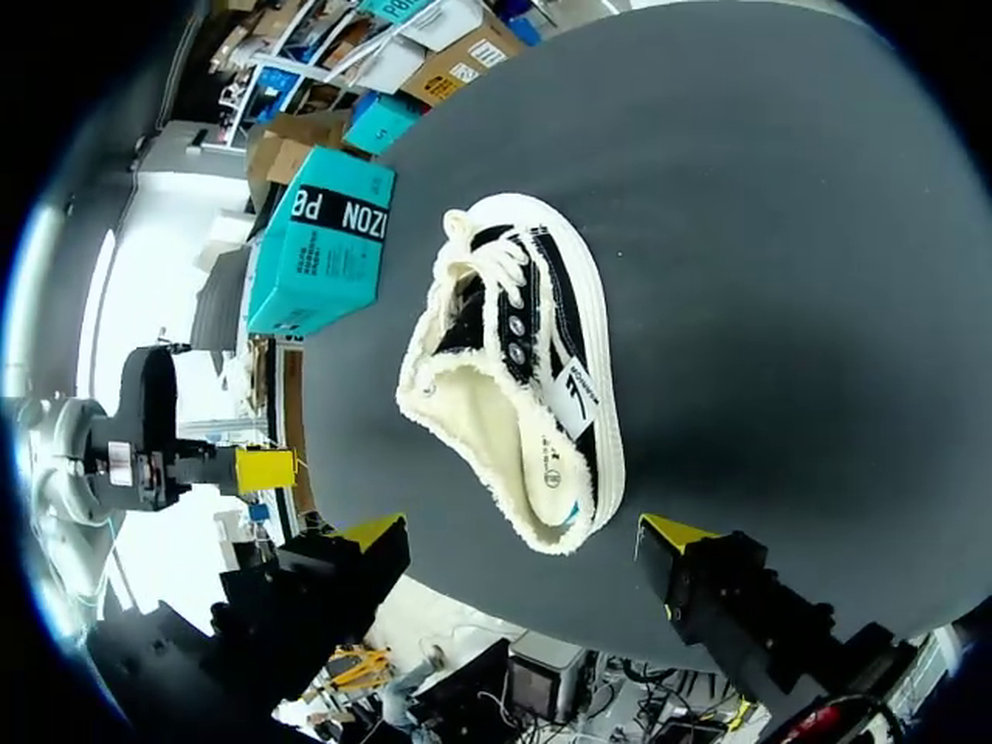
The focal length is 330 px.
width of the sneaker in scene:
14 cm
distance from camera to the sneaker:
15 cm
